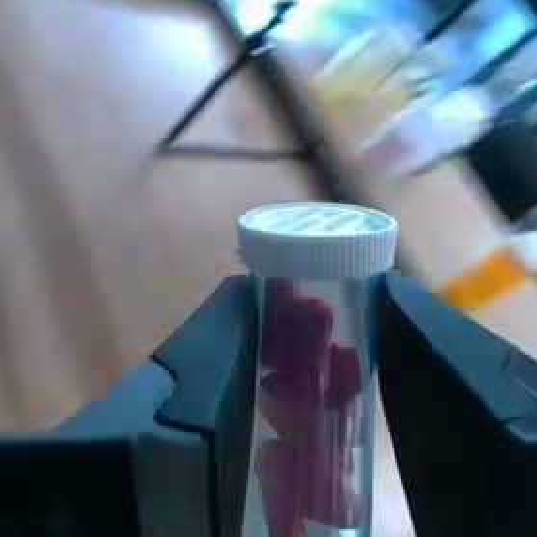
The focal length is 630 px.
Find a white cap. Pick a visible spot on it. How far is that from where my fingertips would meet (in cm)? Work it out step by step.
Where the fingertips would meet: pixel (319, 298), depth ≈ 10.9 cm
White cap: pixel (305, 239), depth ≈ 9.4 cm
Forward = object depth - fingertip depth = 9.4 - 10.9 = -1.5 cm
Right of the fingertips ≈ -0.4 cm
Down from the fingertips ≈ -1.1 cm
Distance = sqrt(forward^2 + right^2 + down^2) = sqrt((-1.5)^2 + (-0.4)^2 + (-1.1)^2) = 1.9 cm
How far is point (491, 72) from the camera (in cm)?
356.4
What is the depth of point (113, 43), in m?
0.609
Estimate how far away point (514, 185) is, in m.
2.808
